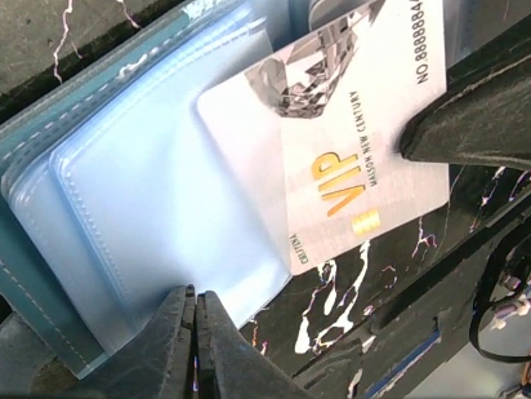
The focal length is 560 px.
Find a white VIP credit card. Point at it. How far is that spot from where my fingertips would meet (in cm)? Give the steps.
Where the fingertips would meet: at (192, 299), depth ≈ 14.9 cm
White VIP credit card: at (326, 98), depth ≈ 12.5 cm
Forward = object depth − fingertip depth = 12.5 − 14.9 = -2.4 cm
Right of the fingertips ≈ 3.0 cm
Down from the fingertips ≈ -4.8 cm
Straight-line distance = √(forward² + right² + down²) = √((-2.4)² + 3.0² + (-4.8)²) = 6.1 cm
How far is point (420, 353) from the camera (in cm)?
37.0
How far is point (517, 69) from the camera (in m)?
0.127
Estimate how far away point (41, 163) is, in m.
0.096
